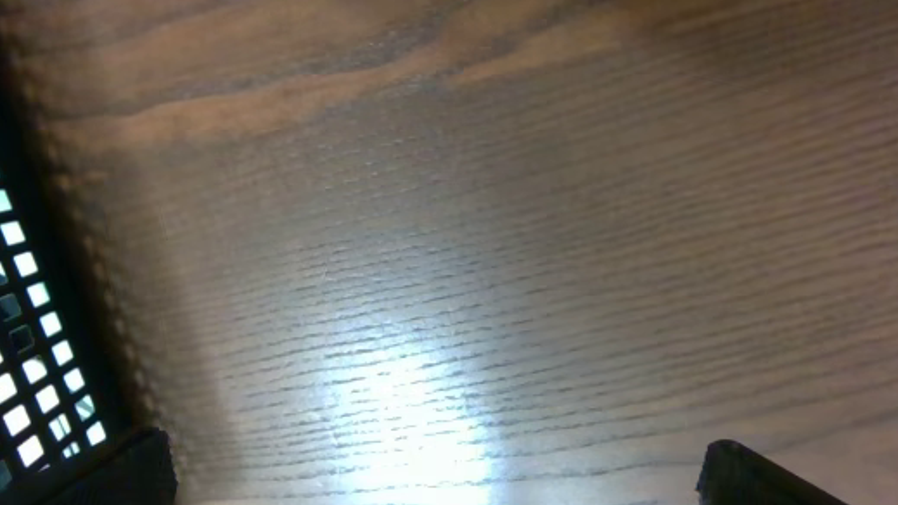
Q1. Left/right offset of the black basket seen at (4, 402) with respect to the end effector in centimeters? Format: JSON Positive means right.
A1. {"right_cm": -14.5}

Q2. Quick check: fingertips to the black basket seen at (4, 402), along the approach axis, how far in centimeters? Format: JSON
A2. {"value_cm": 8.0}

